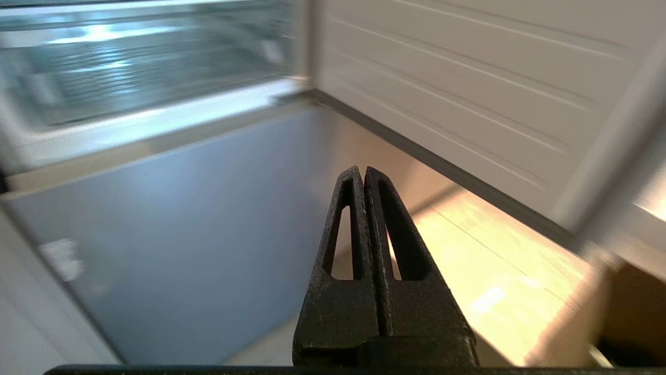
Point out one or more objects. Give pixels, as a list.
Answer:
- lowest blue-grey panel (182, 235)

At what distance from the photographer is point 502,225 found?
59.48 inches

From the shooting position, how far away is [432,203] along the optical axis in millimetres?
1600

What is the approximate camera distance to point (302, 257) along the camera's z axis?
1.092 meters
